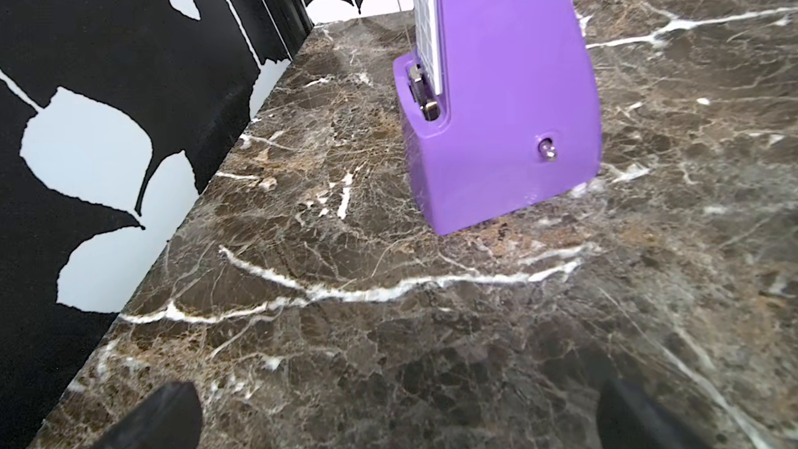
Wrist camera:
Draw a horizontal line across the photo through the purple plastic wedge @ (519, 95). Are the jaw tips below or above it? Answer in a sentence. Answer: In the photo, the jaw tips are below the purple plastic wedge @ (519, 95).
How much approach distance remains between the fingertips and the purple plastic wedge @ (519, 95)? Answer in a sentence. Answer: Projected onto the approach axis, the distance from the fingertips to the purple plastic wedge @ (519, 95) comes to 13.6 cm.
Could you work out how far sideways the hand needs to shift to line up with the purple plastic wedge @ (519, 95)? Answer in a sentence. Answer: The off-center distance of the purple plastic wedge @ (519, 95) from the gripper centerline is 6.1 cm to the right.
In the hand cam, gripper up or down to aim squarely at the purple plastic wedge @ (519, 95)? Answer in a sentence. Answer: To aim directly at the purple plastic wedge @ (519, 95), the end effector must shift, in its own camera frame, up.
